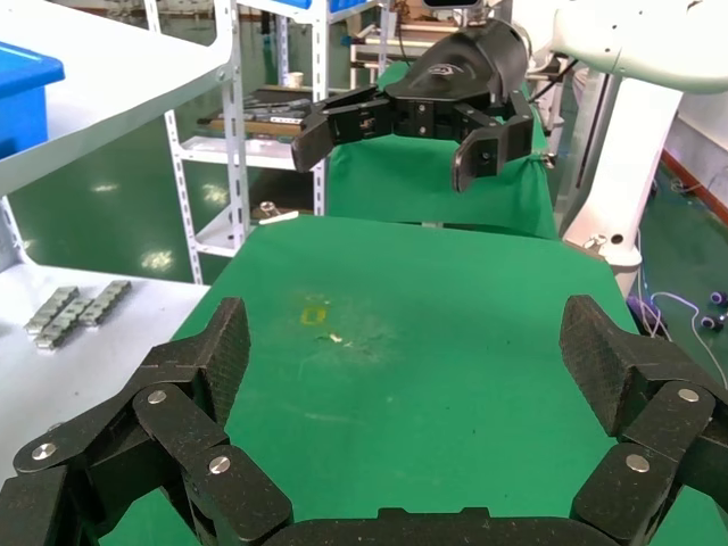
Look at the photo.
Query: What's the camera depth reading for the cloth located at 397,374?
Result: I'd estimate 56.3 centimetres.
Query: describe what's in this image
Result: A wrist camera view past an open black gripper shows a green-covered table, with another robot arm and gripper behind it and white metal shelving on the left in a workshop.
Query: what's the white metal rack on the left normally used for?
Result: storing things on shelves
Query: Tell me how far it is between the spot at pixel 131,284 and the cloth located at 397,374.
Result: ~54.3 centimetres
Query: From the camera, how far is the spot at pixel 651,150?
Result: It's 158.6 centimetres away.
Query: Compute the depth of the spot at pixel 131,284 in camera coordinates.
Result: It's about 86.2 centimetres away.
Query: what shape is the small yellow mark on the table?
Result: roughly a hollow square
